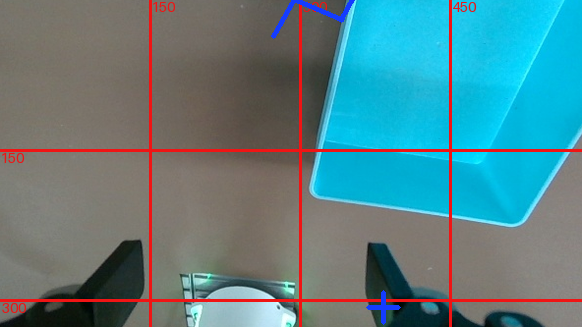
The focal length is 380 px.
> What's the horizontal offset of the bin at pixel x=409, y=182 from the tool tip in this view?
162 millimeters to the right
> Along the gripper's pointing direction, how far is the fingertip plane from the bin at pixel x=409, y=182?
279 millimeters
